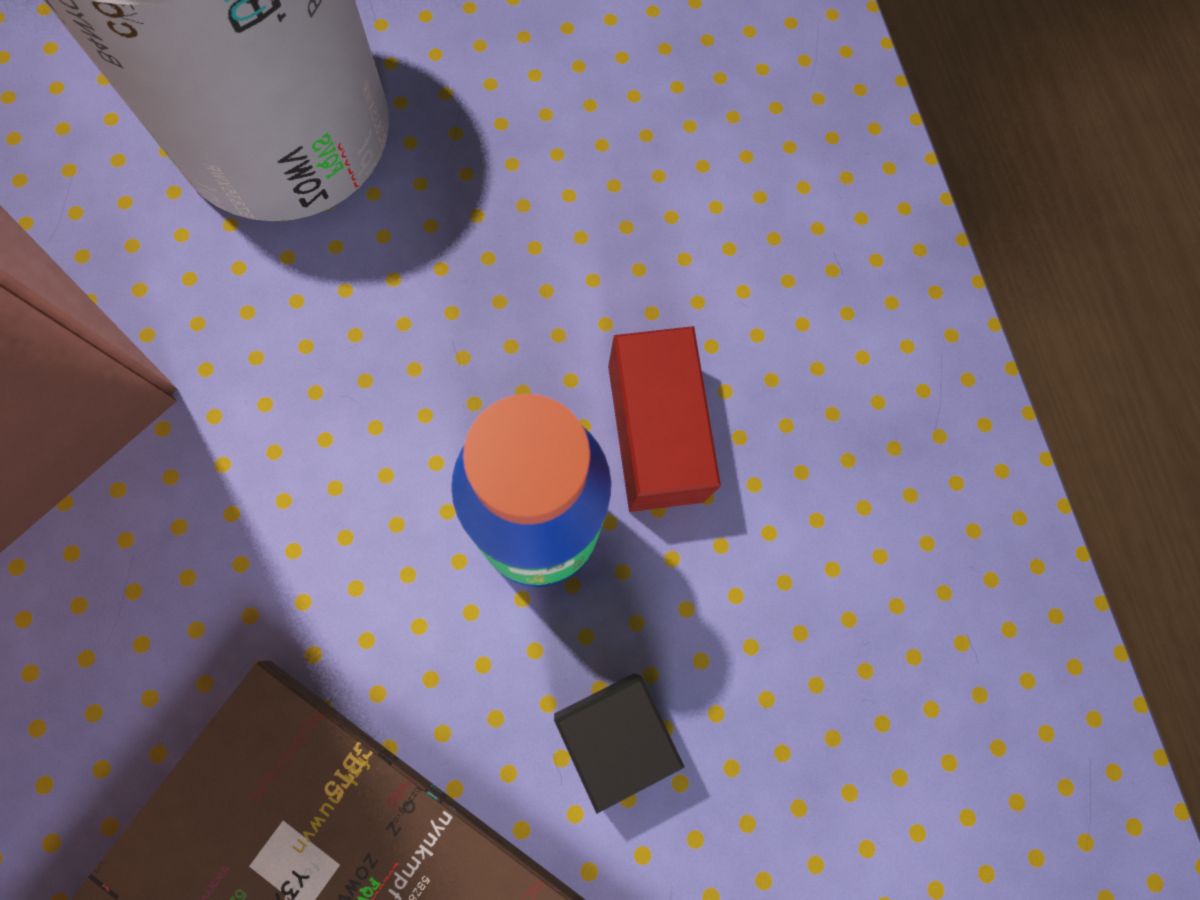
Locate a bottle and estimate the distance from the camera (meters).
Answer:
[531, 489], 0.205 meters

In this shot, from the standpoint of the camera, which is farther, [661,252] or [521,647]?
[661,252]

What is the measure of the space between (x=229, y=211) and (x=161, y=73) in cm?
9.2

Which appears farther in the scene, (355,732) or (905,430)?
(905,430)

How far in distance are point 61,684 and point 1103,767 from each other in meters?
0.386

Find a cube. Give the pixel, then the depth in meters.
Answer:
(617, 742), 0.287 meters

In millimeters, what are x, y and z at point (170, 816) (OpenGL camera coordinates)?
(-145, -124, -293)

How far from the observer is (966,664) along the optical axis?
0.331m

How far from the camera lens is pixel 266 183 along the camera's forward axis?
324 millimetres

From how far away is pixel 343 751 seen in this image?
0.300 metres

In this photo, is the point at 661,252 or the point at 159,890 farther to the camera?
the point at 661,252

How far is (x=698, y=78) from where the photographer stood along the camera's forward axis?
1.255ft

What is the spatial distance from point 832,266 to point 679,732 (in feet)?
0.655

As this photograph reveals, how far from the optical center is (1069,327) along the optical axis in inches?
41.90

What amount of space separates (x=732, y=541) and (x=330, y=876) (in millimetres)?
184

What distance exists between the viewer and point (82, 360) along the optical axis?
279 mm

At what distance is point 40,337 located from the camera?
25.7cm

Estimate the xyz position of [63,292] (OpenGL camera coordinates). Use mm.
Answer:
(-183, 54, -296)

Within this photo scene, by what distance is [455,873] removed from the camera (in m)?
0.293
